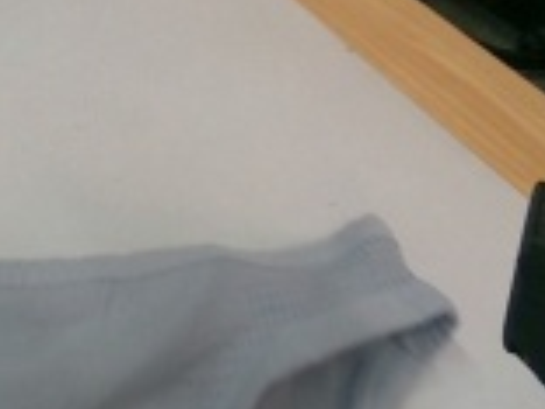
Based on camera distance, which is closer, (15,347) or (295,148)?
(15,347)

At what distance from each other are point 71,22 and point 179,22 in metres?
0.06

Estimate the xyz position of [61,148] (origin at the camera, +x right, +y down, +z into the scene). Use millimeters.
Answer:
(-86, -23, 300)

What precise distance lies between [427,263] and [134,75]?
0.492 feet

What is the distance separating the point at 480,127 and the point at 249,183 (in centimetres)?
14.7

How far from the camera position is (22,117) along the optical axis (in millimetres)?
307

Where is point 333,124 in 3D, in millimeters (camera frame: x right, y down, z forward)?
(25, -36, 349)

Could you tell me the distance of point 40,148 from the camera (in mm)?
297

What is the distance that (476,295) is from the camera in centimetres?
29.8

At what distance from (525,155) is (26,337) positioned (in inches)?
10.64

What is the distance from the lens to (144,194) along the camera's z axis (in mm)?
294

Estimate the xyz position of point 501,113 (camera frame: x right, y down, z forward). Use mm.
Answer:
(113, -47, 417)

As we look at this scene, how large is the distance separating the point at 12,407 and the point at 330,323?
9.4 cm

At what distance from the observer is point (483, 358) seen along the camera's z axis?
0.915ft

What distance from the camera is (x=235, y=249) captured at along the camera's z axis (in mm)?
285

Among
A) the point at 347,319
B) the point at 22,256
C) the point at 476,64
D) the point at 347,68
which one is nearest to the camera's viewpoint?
the point at 347,319

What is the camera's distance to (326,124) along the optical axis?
348 mm

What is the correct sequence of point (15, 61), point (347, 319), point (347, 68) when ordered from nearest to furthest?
point (347, 319), point (15, 61), point (347, 68)

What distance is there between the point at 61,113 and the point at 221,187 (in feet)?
0.25

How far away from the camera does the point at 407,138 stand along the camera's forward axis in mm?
354

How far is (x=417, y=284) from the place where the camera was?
0.26 m

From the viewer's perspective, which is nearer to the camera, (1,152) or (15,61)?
(1,152)

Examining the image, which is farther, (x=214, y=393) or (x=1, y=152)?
(x=1, y=152)
